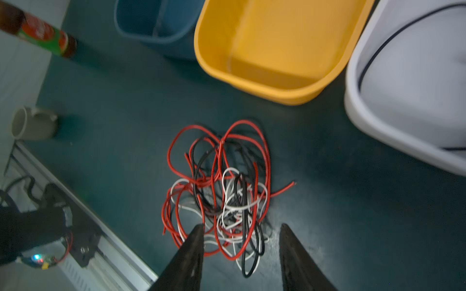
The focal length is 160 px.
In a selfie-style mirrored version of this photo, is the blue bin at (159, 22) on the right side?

yes

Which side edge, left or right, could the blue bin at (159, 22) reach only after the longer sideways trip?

right

